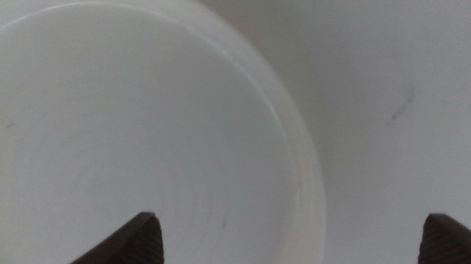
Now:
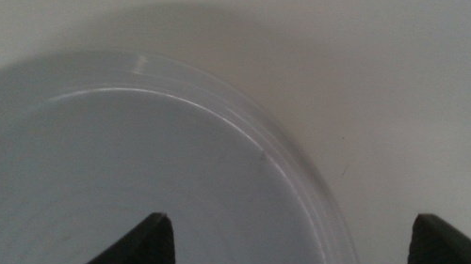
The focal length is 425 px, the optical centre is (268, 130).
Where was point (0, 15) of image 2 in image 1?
out of view
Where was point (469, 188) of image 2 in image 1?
out of view
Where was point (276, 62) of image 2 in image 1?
out of view
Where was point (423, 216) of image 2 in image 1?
on the gripper
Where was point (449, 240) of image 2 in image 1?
on the gripper
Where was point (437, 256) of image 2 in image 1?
on the gripper
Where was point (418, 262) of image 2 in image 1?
on the gripper
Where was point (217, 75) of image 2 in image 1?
out of view
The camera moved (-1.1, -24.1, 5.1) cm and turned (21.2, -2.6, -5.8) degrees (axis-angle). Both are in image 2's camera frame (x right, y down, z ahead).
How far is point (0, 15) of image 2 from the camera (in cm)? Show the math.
Same point in image 1: out of view, so can't triangulate
Estimated depth: about 18.6 cm
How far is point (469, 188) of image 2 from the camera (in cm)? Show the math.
Same point in image 1: out of view, so can't triangulate
Estimated depth: about 16.2 cm
